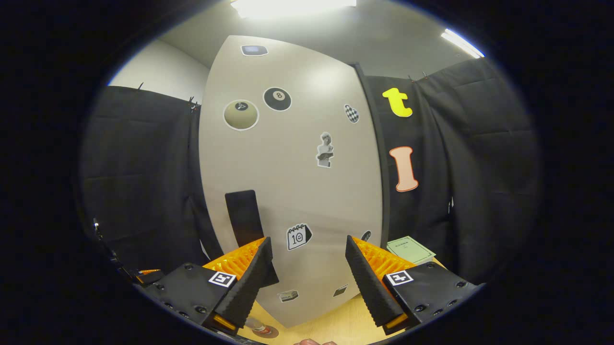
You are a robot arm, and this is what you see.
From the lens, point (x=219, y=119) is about 14.0 centimeters away.
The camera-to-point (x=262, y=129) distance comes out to 17.4 centimeters.
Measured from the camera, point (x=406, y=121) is 81.0 centimeters away.
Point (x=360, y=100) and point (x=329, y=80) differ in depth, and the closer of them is point (x=329, y=80).
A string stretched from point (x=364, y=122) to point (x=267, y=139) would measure 23.6 centimeters.
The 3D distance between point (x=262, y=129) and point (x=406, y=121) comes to 101.1 centimeters.
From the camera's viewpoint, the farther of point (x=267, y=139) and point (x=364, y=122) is point (x=364, y=122).
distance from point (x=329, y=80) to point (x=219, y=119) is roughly 23.5 centimeters
